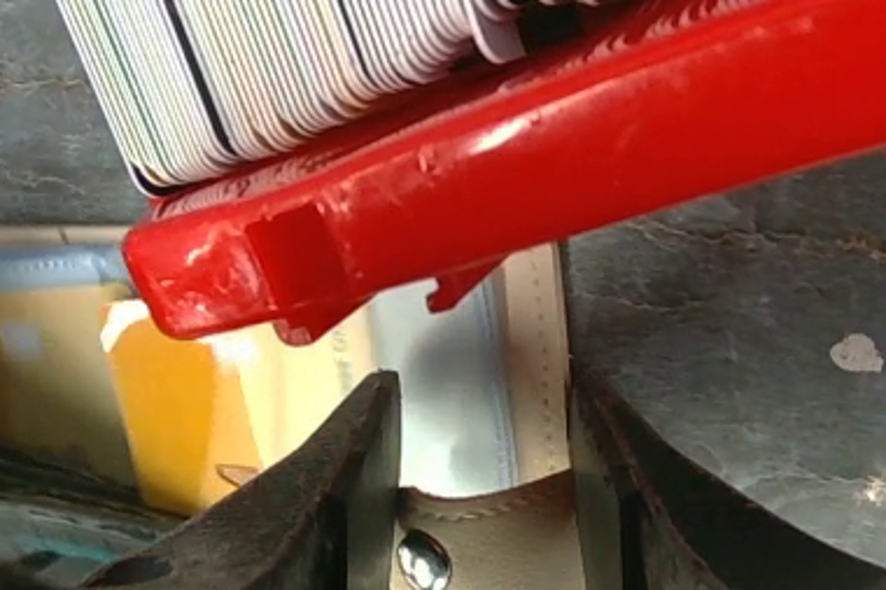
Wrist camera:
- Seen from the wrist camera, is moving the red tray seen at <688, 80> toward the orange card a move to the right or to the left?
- Left.
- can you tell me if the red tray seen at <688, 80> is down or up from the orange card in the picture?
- Up.
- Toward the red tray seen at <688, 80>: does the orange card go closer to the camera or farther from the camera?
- Closer.
